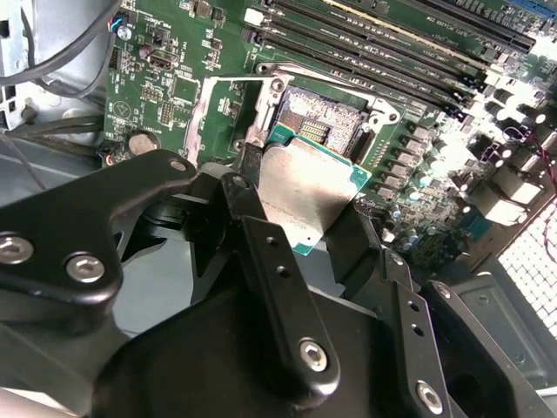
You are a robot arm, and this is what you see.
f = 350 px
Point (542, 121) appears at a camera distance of 22.8 centimetres.
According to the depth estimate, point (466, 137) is 24.5 centimetres from the camera.
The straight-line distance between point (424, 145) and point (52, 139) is 28.3 centimetres.
